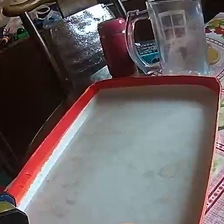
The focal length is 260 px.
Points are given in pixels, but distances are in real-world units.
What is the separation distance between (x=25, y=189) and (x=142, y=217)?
0.14 metres

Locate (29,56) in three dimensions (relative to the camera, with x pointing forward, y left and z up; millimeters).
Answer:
(1145, 378, 277)

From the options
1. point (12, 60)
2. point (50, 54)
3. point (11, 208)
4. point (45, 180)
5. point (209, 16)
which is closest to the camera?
point (11, 208)

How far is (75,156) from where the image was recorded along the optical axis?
0.33 metres

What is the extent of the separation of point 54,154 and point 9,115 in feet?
3.21

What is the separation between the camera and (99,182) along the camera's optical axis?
0.892 feet

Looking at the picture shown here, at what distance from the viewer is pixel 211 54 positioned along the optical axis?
45.2 cm

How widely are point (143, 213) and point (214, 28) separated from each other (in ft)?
1.41

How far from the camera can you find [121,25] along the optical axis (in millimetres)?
542

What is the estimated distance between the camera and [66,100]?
0.58 metres

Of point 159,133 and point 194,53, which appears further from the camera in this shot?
point 194,53

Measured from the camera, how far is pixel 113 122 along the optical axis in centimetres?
36.5

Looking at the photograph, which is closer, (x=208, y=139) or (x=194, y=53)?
(x=208, y=139)

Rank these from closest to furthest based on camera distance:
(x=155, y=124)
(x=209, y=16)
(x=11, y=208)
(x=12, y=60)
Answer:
(x=11, y=208), (x=155, y=124), (x=12, y=60), (x=209, y=16)

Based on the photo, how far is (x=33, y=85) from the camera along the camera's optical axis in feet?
3.91

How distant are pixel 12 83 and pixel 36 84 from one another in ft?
0.39

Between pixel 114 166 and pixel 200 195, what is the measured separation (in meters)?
0.11

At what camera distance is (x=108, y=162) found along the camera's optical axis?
0.974ft

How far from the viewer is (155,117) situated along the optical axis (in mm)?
349

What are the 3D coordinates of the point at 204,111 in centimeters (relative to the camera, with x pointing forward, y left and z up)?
(33.2, -12.3, 0.5)

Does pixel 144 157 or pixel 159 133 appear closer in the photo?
pixel 144 157

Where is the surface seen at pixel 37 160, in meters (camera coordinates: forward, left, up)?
(0.306, 0.093, -0.057)

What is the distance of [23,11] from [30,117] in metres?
0.66
